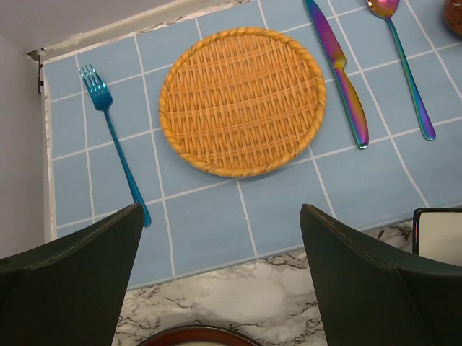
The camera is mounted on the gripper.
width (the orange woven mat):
7 in
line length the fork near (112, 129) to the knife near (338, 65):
11 in
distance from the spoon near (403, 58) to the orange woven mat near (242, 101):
7 in
